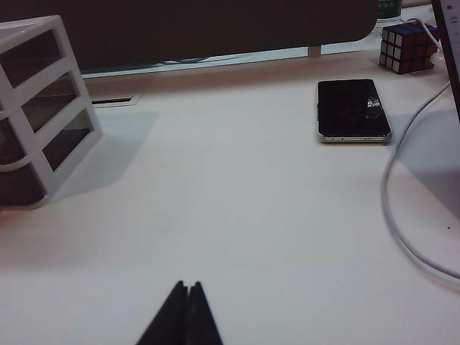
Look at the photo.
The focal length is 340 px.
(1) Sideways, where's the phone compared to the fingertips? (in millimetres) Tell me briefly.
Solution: It's 155 millimeters right.
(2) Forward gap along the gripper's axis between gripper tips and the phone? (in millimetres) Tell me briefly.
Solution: About 313 millimeters, forward only.
